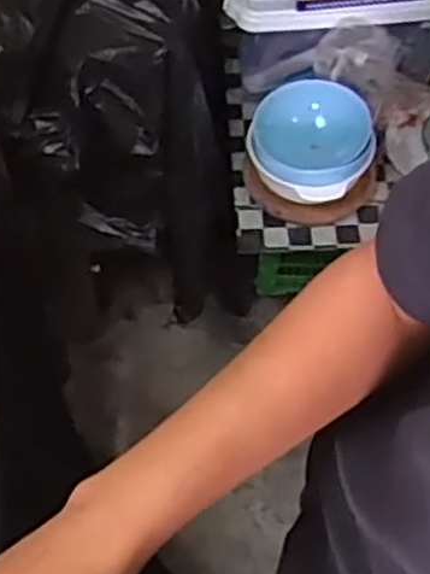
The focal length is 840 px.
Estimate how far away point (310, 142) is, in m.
1.153
